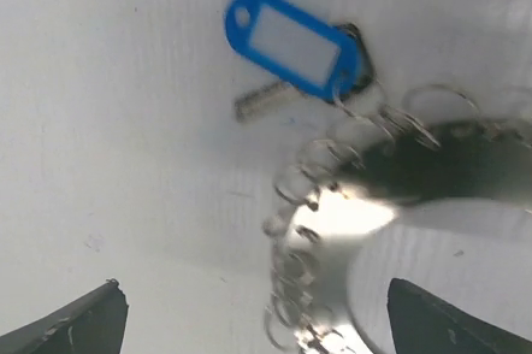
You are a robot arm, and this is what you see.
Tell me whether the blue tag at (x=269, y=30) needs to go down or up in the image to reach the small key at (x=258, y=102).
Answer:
Down
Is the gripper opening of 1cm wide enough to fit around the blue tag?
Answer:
No
